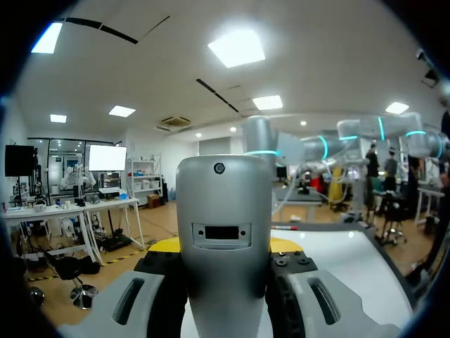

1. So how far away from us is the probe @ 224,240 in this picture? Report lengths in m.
The z-distance from the camera to the probe @ 224,240 is 0.07 m.
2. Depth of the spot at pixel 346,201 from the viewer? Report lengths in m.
As far as I can tell, the spot at pixel 346,201 is 3.03 m from the camera.
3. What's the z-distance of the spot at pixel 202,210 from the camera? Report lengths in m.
The depth at the spot at pixel 202,210 is 0.07 m.
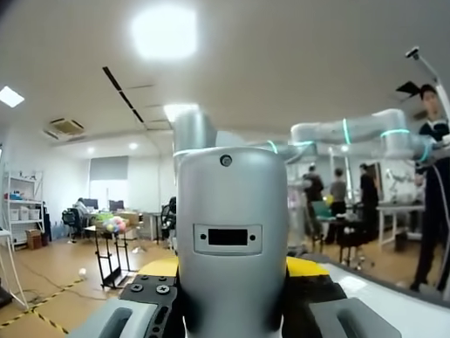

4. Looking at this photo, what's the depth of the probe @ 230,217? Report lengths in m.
The camera's distance to the probe @ 230,217 comes out to 0.07 m.
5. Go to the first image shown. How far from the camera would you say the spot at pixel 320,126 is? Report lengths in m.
Along the camera's viewing axis, the spot at pixel 320,126 is 4.02 m out.
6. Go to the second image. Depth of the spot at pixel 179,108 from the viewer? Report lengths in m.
Seen from the camera, the spot at pixel 179,108 lies at a depth of 3.05 m.
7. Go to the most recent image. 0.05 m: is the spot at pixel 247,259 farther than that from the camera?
yes
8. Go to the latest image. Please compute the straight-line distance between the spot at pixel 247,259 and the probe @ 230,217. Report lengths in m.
The direct distance between the spot at pixel 247,259 and the probe @ 230,217 works out to 0.02 m.
